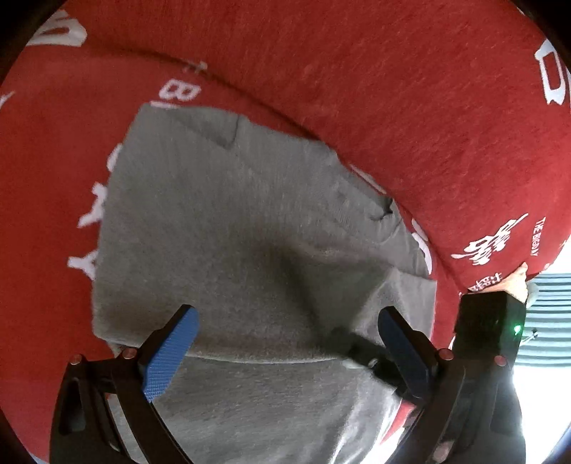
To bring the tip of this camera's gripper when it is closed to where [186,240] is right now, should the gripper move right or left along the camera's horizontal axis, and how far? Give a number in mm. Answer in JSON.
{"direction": "left", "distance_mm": 69}

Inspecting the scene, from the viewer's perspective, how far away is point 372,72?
132 mm

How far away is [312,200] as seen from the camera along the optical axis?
0.727ft

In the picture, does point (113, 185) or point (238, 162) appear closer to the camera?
point (113, 185)

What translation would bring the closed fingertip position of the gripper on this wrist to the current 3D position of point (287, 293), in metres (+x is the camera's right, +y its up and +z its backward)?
(0.001, -0.009, -0.053)

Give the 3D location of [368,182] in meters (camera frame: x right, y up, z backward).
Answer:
(0.119, 0.085, -0.295)

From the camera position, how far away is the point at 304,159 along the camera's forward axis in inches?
8.96

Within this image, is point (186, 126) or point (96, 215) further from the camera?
point (186, 126)

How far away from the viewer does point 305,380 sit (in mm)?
178

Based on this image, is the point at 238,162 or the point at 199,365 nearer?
the point at 199,365

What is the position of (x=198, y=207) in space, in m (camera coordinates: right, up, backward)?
(-0.064, 0.025, -0.153)

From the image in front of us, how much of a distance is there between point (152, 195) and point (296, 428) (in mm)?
242

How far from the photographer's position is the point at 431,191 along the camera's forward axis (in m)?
0.260

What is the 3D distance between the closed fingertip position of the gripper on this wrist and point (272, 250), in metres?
0.061

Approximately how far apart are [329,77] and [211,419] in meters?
0.297

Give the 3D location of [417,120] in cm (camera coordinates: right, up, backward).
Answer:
(12.8, 11.7, -16.3)

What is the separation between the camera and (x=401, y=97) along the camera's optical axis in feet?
0.480

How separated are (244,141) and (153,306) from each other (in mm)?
157

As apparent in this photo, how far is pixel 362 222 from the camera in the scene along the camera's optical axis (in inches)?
10.53

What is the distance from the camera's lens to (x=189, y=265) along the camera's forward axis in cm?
14.1

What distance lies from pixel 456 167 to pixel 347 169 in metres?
0.146

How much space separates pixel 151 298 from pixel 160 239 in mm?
40

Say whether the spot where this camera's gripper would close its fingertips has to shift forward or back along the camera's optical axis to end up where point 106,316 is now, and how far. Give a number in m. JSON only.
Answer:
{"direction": "back", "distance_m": 0.030}

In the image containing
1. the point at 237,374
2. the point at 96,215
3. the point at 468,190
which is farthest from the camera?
the point at 468,190

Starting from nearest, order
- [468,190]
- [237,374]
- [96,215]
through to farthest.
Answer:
[96,215] < [237,374] < [468,190]

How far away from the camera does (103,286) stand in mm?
104

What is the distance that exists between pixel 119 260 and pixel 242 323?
0.099 metres
